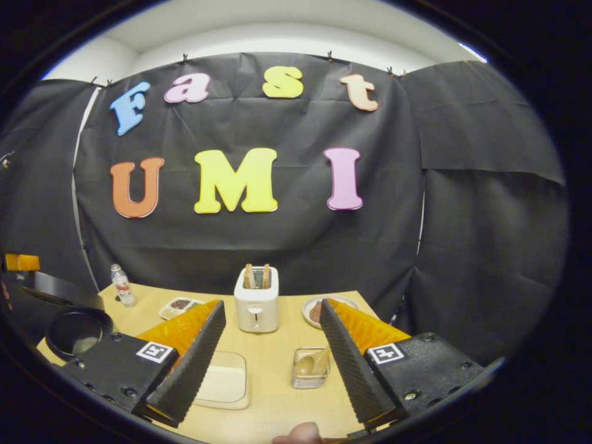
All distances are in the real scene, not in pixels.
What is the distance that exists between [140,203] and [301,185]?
71.5 cm

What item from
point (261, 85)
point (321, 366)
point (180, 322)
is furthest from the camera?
point (261, 85)

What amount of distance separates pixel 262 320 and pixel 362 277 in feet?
1.85

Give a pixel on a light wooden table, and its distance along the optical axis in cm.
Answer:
(276, 345), 44.6 cm

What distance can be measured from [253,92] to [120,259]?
3.670 ft

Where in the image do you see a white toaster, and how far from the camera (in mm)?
[256, 299], 469 mm

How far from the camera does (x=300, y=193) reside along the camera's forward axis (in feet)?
2.62

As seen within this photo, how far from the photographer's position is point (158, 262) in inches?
28.18

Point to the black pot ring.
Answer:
(78,332)

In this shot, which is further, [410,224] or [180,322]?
[410,224]

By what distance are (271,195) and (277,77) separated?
696mm

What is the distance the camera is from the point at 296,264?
82.0 centimetres

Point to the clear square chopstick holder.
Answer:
[310,368]

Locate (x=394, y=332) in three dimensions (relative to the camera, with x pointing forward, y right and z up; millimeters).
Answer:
(85, 59, -69)

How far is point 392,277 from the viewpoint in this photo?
892 millimetres

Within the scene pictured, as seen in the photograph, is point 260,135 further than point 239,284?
Yes

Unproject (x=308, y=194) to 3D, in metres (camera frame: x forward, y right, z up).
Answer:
(0.801, 0.053, 0.127)

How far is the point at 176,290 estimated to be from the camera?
743 mm

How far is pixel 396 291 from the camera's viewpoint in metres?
0.91

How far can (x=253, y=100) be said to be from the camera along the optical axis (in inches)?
28.35

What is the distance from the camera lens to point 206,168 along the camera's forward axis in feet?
2.40
